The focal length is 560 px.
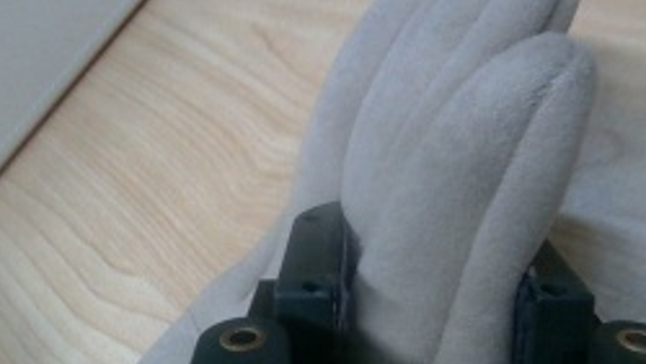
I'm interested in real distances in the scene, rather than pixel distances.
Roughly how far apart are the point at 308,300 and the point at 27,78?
0.694 ft

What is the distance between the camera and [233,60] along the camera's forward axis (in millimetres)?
212

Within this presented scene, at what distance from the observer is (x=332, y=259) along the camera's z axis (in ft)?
0.271

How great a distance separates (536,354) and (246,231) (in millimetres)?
109

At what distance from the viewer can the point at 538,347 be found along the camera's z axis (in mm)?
71

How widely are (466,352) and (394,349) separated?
0.010 meters

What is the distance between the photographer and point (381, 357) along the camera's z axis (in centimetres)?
7.8

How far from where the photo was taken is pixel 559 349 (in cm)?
7.0

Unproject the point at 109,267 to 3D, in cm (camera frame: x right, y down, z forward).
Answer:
(-7.0, 2.8, 18.6)

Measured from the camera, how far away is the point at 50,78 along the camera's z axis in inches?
9.63

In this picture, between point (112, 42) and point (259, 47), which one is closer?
point (259, 47)

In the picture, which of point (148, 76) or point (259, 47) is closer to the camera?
point (259, 47)

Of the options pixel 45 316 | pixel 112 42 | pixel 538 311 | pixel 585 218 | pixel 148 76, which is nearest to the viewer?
pixel 538 311

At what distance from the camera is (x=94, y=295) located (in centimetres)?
18.3

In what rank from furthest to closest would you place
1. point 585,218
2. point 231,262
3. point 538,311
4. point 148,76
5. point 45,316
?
point 148,76
point 45,316
point 231,262
point 585,218
point 538,311

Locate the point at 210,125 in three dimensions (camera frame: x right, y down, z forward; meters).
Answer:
(-0.039, -0.019, 0.199)

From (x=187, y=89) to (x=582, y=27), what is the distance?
0.137m

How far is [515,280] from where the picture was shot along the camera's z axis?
0.076m

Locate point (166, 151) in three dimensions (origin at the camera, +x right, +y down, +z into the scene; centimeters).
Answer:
(-5.5, -1.1, 20.3)

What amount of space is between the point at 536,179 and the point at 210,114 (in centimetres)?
14.6

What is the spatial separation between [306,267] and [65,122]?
0.643ft

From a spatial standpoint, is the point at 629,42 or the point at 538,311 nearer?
the point at 538,311

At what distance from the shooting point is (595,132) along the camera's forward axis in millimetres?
132
